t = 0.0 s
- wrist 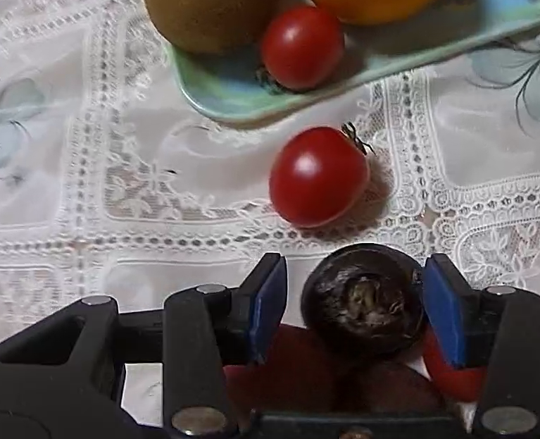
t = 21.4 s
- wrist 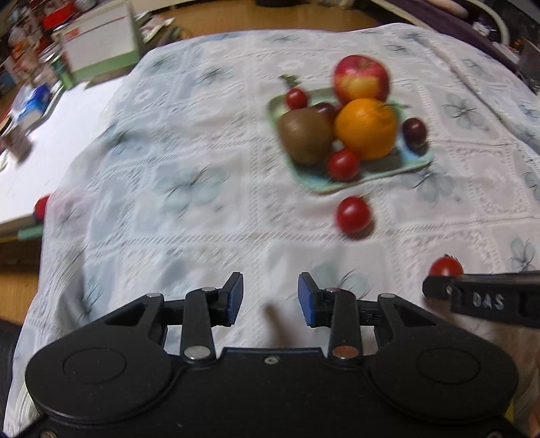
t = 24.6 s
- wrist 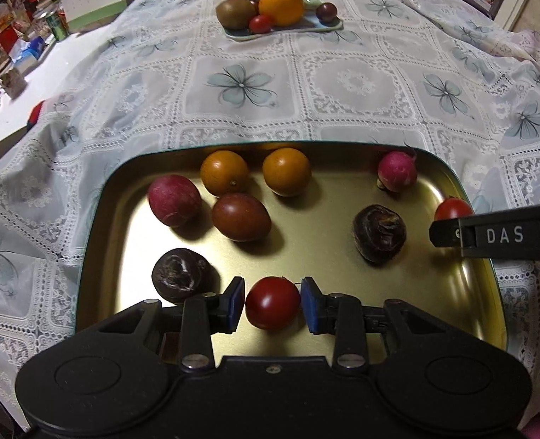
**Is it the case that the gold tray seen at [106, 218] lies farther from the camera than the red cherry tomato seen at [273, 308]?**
Yes

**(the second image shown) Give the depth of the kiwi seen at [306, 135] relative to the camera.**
Approximately 236 mm

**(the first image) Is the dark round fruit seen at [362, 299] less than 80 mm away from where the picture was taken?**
No

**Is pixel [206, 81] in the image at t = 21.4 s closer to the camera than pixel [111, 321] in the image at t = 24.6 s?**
No

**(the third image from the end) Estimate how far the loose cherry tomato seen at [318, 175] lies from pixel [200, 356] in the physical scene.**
Approximately 108 mm

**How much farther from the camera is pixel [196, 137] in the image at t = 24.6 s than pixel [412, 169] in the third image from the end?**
35 mm

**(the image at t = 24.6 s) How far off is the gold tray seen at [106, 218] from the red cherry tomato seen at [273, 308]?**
Approximately 157 mm

